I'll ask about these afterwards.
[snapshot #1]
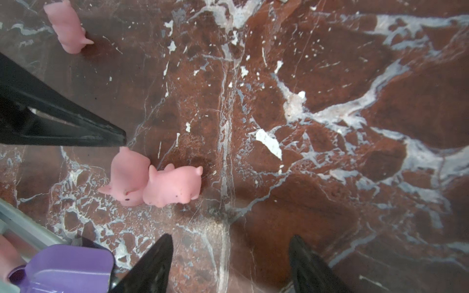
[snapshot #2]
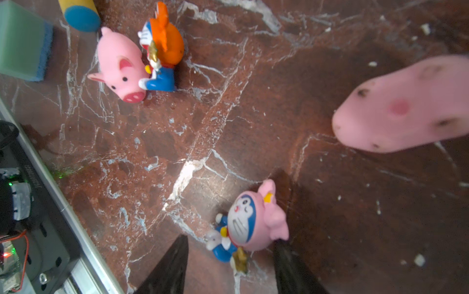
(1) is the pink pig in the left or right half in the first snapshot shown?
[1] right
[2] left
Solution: [2] left
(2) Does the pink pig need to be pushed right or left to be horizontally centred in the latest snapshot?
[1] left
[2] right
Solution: [2] right
